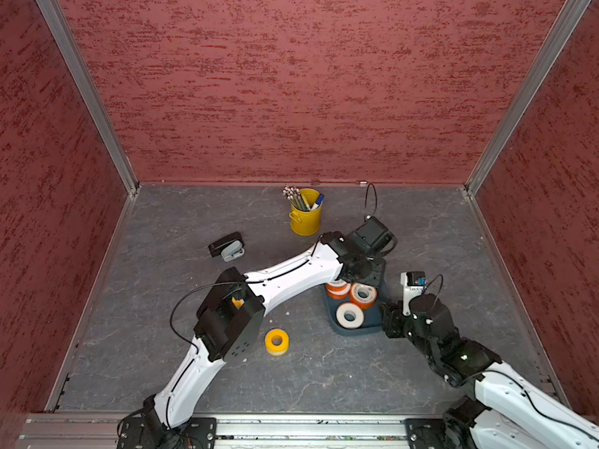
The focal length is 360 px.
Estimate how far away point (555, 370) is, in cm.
89.6
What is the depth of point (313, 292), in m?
0.979
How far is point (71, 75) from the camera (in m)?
0.925
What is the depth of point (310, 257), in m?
0.620
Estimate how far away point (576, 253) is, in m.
0.832
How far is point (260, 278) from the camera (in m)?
0.564
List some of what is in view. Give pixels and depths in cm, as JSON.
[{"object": "aluminium front rail", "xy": [363, 435], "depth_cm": 76.8}, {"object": "pens in cup", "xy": [292, 193], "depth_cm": 97.9}]
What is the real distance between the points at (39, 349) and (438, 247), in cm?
107.9
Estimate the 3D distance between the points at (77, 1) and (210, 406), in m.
0.978
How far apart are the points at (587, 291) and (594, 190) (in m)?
0.225
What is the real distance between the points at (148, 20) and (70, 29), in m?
0.197
